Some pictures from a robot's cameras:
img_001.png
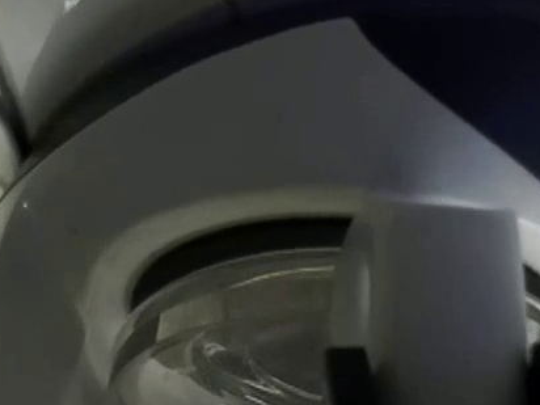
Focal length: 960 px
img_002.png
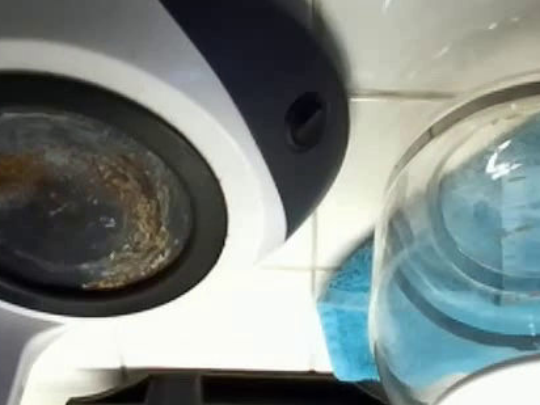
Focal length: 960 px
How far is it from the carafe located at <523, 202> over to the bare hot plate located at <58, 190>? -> 19.1 centimetres
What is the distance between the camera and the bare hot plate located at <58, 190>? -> 39.1 centimetres
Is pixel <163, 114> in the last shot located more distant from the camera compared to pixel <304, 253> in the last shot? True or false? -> false
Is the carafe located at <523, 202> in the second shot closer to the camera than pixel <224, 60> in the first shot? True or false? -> false
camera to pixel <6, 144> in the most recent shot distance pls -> 37.6 centimetres
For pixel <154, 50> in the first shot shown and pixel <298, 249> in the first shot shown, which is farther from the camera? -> pixel <154, 50> in the first shot shown
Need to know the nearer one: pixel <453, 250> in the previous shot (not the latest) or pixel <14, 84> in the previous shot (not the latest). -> pixel <453, 250> in the previous shot (not the latest)
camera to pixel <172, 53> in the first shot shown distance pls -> 26.9 centimetres
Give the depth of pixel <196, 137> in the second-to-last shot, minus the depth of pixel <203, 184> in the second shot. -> -13.3 centimetres
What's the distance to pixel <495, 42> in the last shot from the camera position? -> 38.1 centimetres
